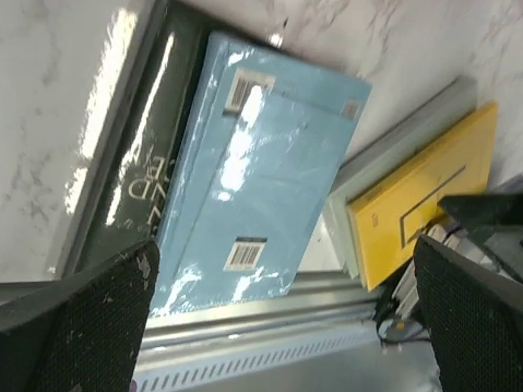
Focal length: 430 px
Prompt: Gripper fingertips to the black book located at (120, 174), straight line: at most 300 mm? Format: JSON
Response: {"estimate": true}

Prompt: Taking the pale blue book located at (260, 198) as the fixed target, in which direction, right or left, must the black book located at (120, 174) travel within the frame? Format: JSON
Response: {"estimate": "right"}

